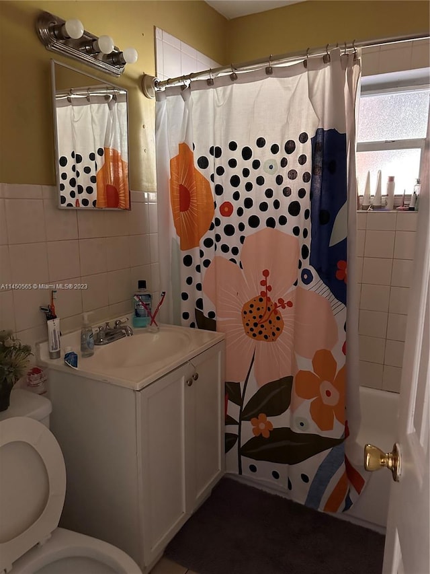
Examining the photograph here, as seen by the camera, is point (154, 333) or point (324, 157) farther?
point (154, 333)

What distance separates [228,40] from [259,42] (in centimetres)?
24

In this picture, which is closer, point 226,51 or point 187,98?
point 187,98

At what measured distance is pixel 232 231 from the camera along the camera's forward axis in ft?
6.62

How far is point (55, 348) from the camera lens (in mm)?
1674

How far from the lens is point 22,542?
1.25 metres

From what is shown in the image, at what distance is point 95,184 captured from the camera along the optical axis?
1846 mm

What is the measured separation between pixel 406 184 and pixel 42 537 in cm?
247

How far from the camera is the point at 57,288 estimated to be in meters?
1.73

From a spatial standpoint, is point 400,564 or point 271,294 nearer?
point 400,564

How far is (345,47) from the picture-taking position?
1.65m

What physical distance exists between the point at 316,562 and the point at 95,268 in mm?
1576

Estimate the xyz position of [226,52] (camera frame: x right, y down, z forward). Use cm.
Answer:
(8, -155, 272)

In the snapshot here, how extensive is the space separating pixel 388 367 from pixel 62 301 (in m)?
1.89

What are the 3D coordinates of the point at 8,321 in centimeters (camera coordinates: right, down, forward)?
(-77, 13, 154)

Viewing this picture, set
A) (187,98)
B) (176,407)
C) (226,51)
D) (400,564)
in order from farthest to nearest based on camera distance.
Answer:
(226,51) > (187,98) > (176,407) > (400,564)

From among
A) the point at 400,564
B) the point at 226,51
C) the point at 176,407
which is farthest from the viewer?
the point at 226,51

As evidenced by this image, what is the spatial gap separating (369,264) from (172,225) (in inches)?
47.1

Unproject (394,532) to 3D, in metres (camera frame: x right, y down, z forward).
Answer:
(0.36, 0.49, 0.82)

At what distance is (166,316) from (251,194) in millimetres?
818

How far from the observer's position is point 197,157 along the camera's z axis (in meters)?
2.05

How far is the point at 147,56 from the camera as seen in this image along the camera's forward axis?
2.10m

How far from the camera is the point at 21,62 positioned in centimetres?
151
